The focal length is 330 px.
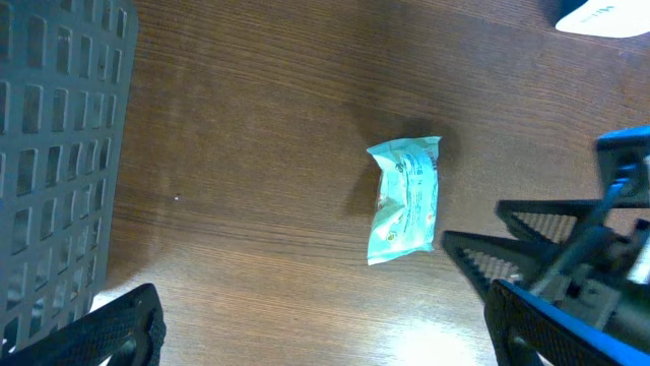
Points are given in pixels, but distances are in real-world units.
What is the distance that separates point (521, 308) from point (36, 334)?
0.320 m

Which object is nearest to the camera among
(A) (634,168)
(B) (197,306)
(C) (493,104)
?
(A) (634,168)

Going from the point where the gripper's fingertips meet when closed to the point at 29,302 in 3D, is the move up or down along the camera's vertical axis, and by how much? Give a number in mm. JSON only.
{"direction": "down", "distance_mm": 49}

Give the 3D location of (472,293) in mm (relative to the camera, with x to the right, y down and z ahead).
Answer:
(168, 125, 376)

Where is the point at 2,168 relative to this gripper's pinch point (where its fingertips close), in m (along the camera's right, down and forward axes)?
(-0.177, -0.042, 0.085)

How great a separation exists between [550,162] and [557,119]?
0.045 m

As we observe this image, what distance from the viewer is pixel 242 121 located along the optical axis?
0.332 meters

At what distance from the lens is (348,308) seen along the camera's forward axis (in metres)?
0.373

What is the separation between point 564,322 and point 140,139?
0.361 metres

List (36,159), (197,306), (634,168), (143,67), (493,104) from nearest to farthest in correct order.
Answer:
1. (634,168)
2. (36,159)
3. (143,67)
4. (493,104)
5. (197,306)

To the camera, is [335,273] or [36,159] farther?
[335,273]

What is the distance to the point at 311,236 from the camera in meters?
0.356

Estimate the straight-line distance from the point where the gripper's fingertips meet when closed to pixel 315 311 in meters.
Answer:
0.298

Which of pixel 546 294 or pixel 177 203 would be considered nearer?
pixel 546 294

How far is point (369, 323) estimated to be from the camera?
377mm

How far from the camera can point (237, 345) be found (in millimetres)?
374

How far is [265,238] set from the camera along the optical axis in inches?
13.94

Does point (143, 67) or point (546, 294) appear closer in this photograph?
point (546, 294)

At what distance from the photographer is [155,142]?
331 mm

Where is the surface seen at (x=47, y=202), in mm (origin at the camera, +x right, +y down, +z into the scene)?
(-193, 13, 225)

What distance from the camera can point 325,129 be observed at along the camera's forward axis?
0.337 metres

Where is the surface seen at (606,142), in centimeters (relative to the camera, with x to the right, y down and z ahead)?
(15.7, -2.3, 18.2)

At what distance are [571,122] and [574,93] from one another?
0.030 meters

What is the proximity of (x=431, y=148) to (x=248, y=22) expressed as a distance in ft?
0.704

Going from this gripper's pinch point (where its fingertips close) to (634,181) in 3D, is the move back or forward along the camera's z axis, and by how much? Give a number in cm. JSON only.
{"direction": "forward", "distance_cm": 8.0}

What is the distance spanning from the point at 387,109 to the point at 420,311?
23.1 cm

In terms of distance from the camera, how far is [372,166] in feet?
1.134
